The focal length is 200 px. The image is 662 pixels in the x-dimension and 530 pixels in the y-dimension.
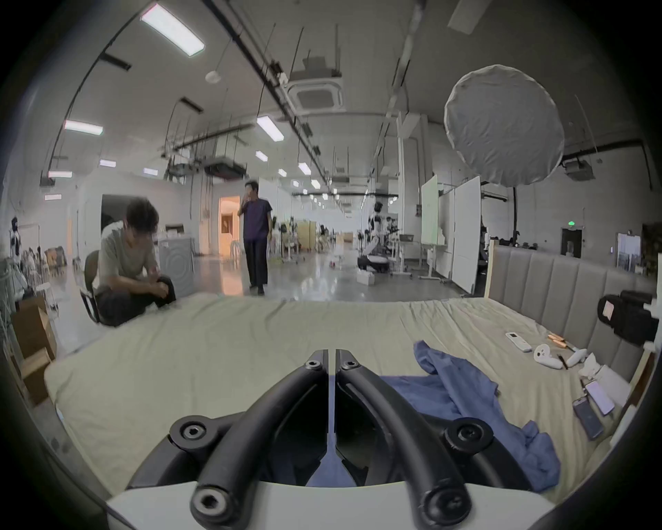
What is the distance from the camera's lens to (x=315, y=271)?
4.39 meters

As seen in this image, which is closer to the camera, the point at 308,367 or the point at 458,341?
the point at 308,367

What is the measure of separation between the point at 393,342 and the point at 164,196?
7.89 metres

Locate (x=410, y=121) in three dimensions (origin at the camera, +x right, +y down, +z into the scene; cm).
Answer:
(170.2, -312.8, 326.8)

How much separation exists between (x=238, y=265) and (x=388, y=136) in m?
6.36

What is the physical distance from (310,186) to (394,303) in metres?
7.27

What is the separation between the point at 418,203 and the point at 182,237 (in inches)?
230.01

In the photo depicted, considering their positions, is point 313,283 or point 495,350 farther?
point 313,283

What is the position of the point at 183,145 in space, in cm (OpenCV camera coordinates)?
(-443.9, -363.2, 403.3)

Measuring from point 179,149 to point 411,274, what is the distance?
303.15 inches

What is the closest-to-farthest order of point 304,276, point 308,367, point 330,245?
point 308,367 → point 304,276 → point 330,245

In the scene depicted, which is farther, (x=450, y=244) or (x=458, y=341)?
(x=450, y=244)

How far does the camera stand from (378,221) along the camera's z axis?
157.89 inches

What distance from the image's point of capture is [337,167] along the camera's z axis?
739.9cm

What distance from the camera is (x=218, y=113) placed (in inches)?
150.97

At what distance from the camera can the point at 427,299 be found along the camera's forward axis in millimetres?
2494

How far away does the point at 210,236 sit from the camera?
21.623 ft

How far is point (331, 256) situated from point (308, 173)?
3539 millimetres

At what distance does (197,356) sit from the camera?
0.49 meters

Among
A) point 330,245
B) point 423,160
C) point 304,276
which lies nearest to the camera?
point 304,276

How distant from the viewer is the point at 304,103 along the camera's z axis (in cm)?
270.5

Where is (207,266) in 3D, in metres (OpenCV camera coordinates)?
(-3.435, 0.002, 4.762)

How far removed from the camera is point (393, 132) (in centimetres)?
541.7
